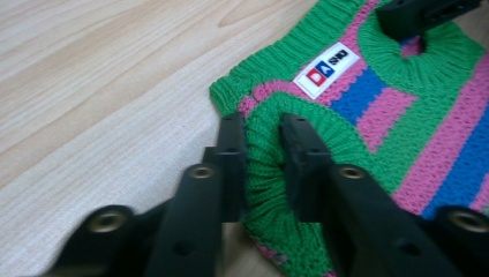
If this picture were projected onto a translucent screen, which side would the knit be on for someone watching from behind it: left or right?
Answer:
Left.
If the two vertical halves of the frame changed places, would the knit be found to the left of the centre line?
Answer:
Yes.
